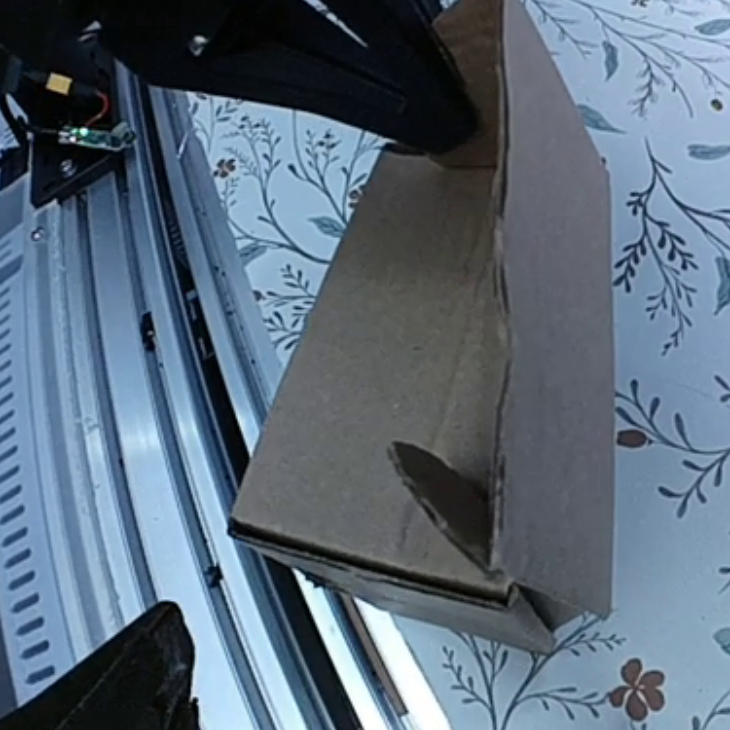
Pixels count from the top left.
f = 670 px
1. Alignment to the cardboard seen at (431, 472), two components please: lateral and vertical.
Left 0.3 inches, up 0.4 inches.
2. What is the depth gap between the gripper fingertips and the cardboard, along the approach direction only?
A. 1.2 inches
B. 0.6 inches
C. 0.3 inches
A.
